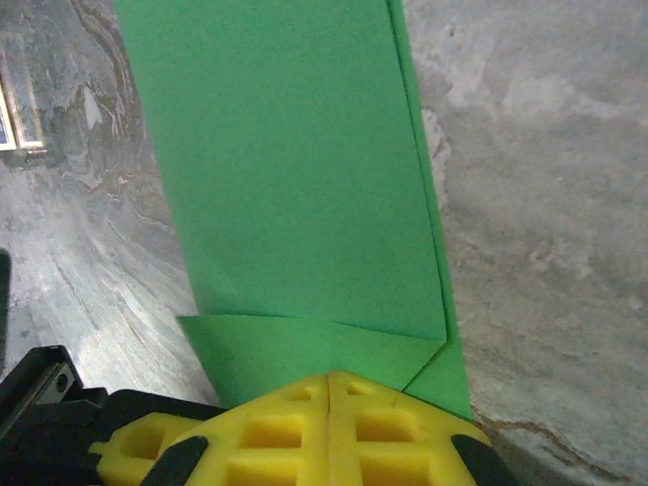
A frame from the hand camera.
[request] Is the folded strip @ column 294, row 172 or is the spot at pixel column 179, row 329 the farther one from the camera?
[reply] the spot at pixel column 179, row 329
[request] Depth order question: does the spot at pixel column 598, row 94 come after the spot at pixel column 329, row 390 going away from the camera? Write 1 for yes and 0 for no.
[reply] 0
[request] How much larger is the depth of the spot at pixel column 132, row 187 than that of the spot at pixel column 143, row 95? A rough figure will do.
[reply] 30 mm
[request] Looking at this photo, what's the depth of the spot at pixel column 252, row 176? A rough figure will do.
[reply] 98 mm
